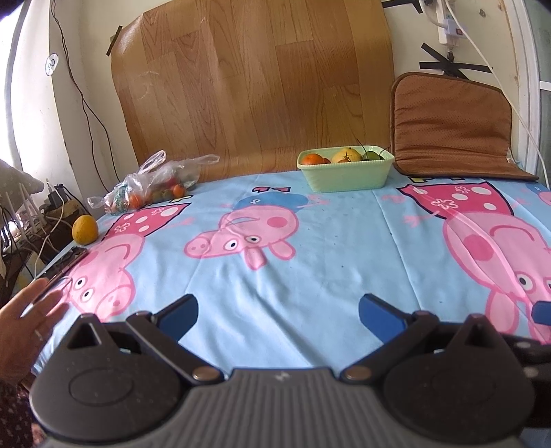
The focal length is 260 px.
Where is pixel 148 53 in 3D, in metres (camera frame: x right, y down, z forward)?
(-0.363, -0.498, 0.493)

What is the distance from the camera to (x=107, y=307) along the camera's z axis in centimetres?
25.4

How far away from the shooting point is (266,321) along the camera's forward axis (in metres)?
0.213

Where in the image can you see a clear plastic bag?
(151, 187)

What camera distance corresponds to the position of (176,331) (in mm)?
109

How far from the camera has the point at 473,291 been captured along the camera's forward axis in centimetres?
19.0

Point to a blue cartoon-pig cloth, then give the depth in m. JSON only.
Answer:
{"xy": [310, 241], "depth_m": 0.308}

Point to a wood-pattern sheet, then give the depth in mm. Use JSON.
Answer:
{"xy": [255, 82], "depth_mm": 526}

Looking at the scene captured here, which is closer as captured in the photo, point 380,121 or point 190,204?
point 190,204

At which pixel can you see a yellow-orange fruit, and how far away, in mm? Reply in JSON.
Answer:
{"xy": [84, 230], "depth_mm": 404}

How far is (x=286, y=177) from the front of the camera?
0.544 metres

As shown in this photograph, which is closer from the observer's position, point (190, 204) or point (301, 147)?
point (190, 204)

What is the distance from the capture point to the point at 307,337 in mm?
194

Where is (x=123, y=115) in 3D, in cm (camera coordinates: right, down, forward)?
(-48.4, -37.1, 61.1)

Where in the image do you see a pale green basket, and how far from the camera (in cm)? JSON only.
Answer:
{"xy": [347, 181], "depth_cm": 40.8}

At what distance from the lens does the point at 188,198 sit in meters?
0.544

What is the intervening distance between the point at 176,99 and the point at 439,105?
665 mm

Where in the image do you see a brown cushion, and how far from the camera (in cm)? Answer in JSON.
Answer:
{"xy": [447, 127], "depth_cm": 48.9}

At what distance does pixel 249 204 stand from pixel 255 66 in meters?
0.348

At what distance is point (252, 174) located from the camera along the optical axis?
2.002 ft

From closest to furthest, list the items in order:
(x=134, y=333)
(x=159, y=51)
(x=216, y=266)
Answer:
1. (x=134, y=333)
2. (x=216, y=266)
3. (x=159, y=51)

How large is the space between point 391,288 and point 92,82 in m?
0.949

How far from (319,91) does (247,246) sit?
0.421 metres
